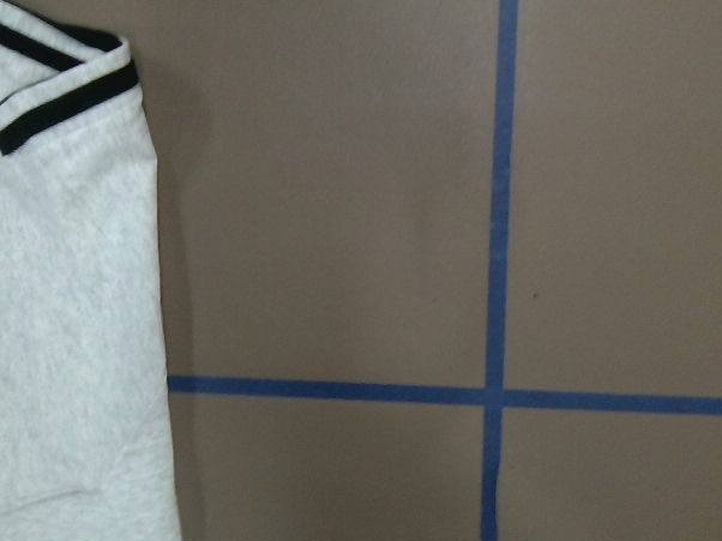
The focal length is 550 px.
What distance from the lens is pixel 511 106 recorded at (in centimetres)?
29.8

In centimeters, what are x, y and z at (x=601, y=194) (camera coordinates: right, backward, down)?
(12.9, -29.6, -4.1)

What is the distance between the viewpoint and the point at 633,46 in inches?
11.56

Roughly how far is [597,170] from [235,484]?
26.2 centimetres

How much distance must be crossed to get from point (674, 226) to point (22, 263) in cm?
35.4

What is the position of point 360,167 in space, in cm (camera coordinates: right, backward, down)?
(0.0, -30.3, -5.6)

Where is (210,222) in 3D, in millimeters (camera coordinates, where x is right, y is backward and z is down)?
(-83, -308, -27)

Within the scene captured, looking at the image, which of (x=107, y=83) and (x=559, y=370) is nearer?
(x=107, y=83)

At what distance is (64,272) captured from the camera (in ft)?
0.992

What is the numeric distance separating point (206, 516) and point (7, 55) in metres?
0.278

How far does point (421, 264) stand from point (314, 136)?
91 millimetres

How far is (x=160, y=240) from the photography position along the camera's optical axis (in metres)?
0.309

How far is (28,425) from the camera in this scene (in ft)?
1.014

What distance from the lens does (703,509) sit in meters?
0.297

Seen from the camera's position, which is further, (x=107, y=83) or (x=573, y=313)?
(x=573, y=313)

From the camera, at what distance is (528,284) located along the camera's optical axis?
0.981ft

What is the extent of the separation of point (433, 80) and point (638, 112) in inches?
4.36

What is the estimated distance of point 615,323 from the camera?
0.975 ft

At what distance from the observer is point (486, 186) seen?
299 millimetres

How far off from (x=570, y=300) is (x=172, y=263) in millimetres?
219
